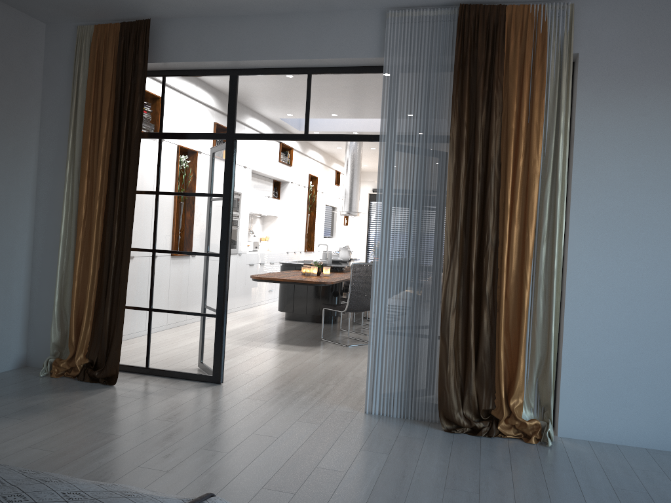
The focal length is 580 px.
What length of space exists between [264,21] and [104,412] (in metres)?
3.20

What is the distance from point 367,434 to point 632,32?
130 inches

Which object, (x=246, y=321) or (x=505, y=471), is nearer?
(x=505, y=471)

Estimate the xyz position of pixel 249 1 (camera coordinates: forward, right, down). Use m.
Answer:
(4.45, -0.66, -1.80)

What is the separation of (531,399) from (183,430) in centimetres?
238

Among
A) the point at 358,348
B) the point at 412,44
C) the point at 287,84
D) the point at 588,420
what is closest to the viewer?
the point at 588,420

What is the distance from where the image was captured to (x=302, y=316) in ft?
29.1

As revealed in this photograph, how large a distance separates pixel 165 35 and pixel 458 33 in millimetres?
2447

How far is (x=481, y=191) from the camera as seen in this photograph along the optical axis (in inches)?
164

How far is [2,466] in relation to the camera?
2.07 m

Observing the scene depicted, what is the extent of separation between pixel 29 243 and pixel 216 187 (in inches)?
69.9

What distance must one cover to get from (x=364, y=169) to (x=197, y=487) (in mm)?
14556

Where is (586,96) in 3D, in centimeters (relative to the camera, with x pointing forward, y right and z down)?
(407, 176, -98)

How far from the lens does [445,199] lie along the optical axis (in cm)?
425

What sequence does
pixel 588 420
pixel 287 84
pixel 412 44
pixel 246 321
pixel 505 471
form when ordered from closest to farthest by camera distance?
pixel 505 471, pixel 588 420, pixel 412 44, pixel 287 84, pixel 246 321

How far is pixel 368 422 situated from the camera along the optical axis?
416 cm

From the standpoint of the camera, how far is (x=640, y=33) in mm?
3989

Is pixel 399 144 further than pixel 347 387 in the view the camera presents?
No

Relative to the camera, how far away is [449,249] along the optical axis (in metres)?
4.10

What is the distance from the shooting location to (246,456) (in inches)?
134

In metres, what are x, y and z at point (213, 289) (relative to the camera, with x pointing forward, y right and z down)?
(5.00, -1.05, 0.46)

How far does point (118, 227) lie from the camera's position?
485 centimetres

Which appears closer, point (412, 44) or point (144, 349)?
point (412, 44)
